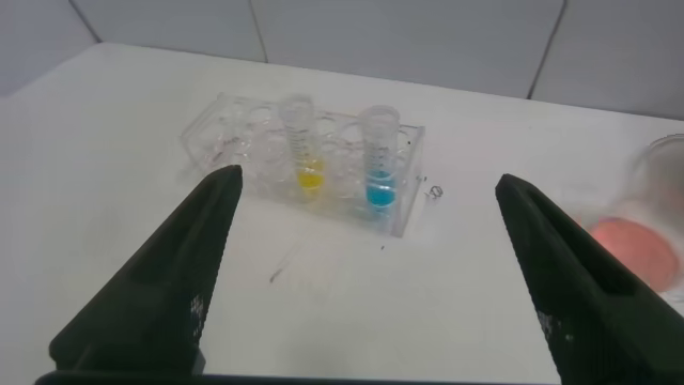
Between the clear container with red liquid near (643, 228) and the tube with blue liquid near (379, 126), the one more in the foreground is the tube with blue liquid.
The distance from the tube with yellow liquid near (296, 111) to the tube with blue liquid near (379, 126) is 7 cm.
